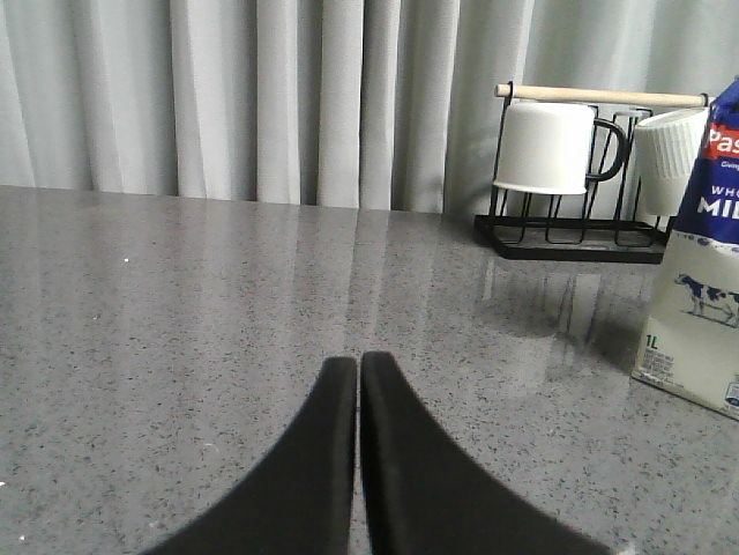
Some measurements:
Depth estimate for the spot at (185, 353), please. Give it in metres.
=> 0.377 metres
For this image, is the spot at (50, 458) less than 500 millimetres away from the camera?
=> yes
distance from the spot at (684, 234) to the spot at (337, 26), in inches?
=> 19.4 inches
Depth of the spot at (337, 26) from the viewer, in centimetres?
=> 69.5 centimetres
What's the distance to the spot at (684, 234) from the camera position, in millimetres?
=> 347 millimetres
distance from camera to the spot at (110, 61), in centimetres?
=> 70.5 centimetres
